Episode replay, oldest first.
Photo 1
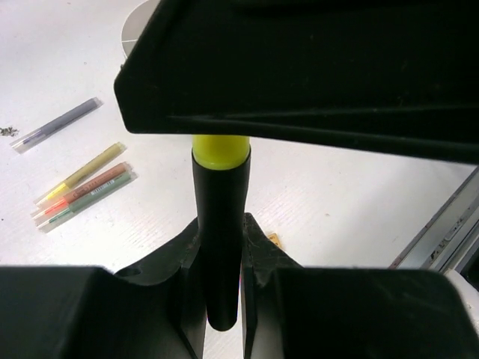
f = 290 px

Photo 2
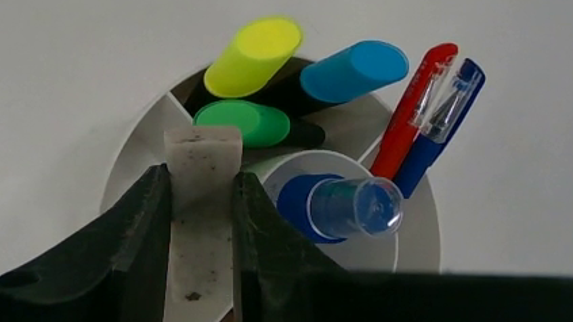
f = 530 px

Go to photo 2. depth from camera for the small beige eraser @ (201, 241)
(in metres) 0.151 m or so.
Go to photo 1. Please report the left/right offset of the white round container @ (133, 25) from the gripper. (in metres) Something like 0.116 m to the left.
